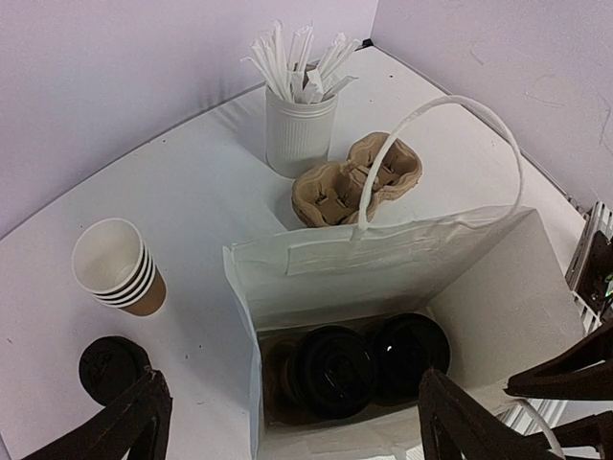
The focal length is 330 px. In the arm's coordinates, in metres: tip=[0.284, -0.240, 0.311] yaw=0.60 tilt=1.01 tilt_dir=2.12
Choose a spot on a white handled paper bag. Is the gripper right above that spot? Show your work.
White handled paper bag: pixel (402, 260)
Spot straight below the gripper: (276, 402)
Gap right in the picture ≈ 0.087 m
Gap up in the picture ≈ 0.098 m
Picture right, in the arm's axes = (cos(yaw), sin(yaw)) = (cos(0.60), sin(0.60)) = (0.825, 0.565)
Picture up, in the arm's axes = (-sin(yaw), cos(yaw)) = (-0.565, 0.825)
Move = gap right · picture right + gap up · picture up = 0.087 · (0.825, 0.565) + 0.098 · (-0.565, 0.825) = (0.016, 0.130) m
Goal = tip + move = (0.284, -0.240) + (0.016, 0.130) = (0.300, -0.110) m
Length of the move = √(0.016² + 0.130²) = 0.131 m
Lined up (within 0.02 m)? 0.131 ≥ 0.02, so no
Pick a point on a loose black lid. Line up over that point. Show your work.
Loose black lid: pixel (112, 367)
Spot straight below the gripper: (276, 402)
Gap right in the picture ≈ -0.197 m
Gap up in the picture ≈ 0.018 m
Picture right, in the arm's axes = (cos(yaw), sin(yaw)) = (cos(0.60), sin(0.60)) = (0.825, 0.565)
Picture up, in the arm's axes = (-sin(yaw), cos(yaw)) = (-0.565, 0.825)
Move = gap right · picture right + gap up · picture up = -0.197 · (0.825, 0.565) + 0.018 · (-0.565, 0.825) = (-0.173, -0.096) m
Goal = tip + move = (0.284, -0.240) + (-0.173, -0.096) = (0.111, -0.336) m
Length of the move = √((-0.173)² + (-0.096)²) = 0.198 m
Lined up before moving (within 0.02 m)? 0.198 ≥ 0.02, so no
